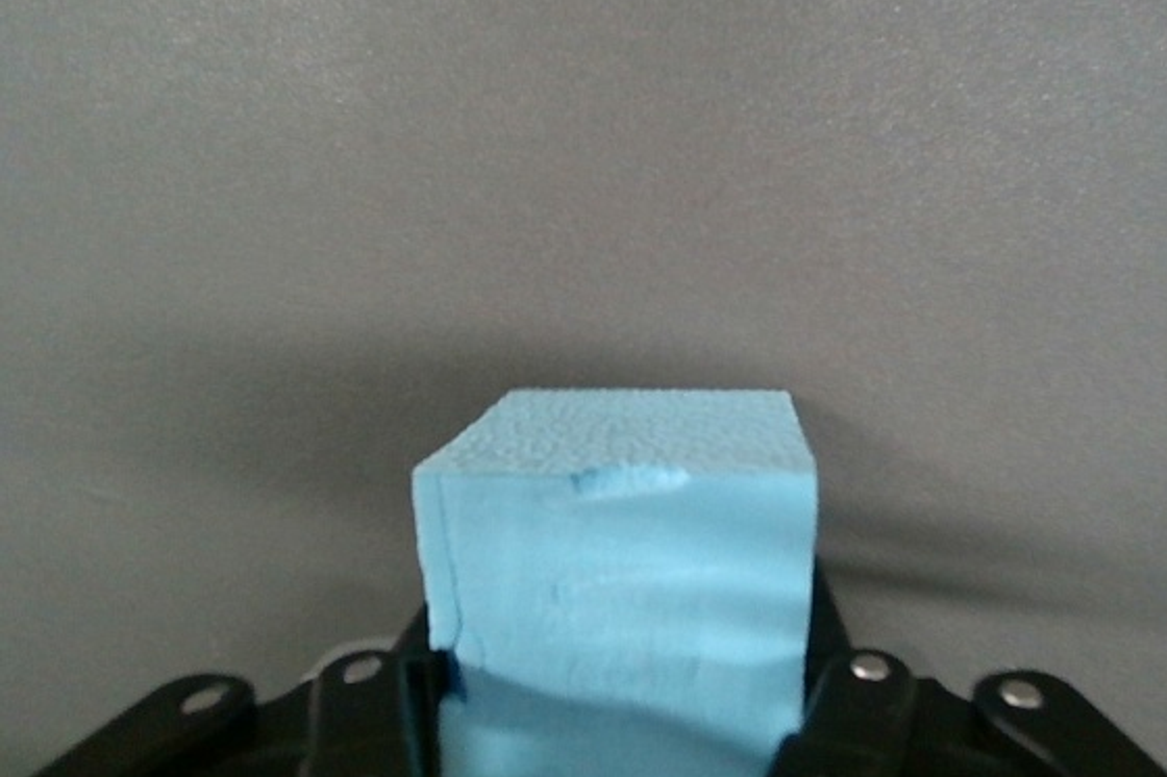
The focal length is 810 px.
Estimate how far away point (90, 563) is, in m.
0.188
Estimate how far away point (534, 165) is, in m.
0.172
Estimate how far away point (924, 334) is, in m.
0.169
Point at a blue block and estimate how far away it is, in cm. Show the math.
Position in the image: (617, 536)
Endpoints: (428, 603), (809, 603)
Size in pixels = 809 - 428 = 381 px
Real size: about 5.5 cm
Distance = focal length * real size / size in pixels = 810 * 5.5 / 381 = 11.7 cm
